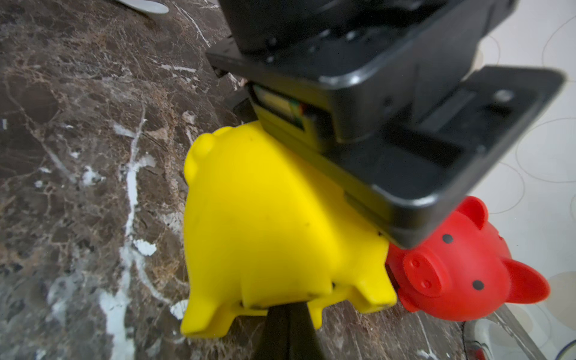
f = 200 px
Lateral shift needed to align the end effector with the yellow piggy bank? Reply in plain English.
The lateral offset of the yellow piggy bank from the gripper fingertips is 0.3 centimetres to the left.
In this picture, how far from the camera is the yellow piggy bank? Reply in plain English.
Measured from the camera, the yellow piggy bank is 6.9 centimetres away.
